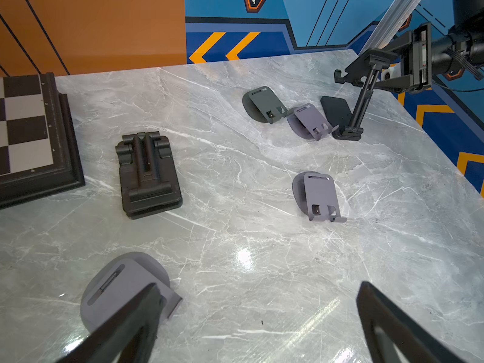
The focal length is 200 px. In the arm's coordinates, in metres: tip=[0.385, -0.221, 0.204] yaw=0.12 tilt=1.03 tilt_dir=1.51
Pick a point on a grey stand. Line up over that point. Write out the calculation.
Grey stand: at (117, 289)
Spot straight below the gripper: (218, 302)
Gap right in the picture ≈ -0.106 m
Gap up in the picture ≈ 0.011 m
Picture right, in the arm's axes = (cos(yaw), sin(yaw)) = (cos(0.12), sin(0.12)) = (0.993, 0.120)
Picture up, in the arm's axes = (-sin(yaw), cos(yaw)) = (-0.120, 0.993)
Move = gap right * picture right + gap up * picture up = -0.106 * (0.993, 0.120) + 0.011 * (-0.120, 0.993) = (-0.107, -0.002) m
Goal = tip + move = (0.385, -0.221) + (-0.107, -0.002) = (0.278, -0.223) m
Length of the move = sqrt((-0.107)^2 + (-0.002)^2) = 0.107 m
Already lined up (within 0.02 m)? 0.107 >= 0.02, so no
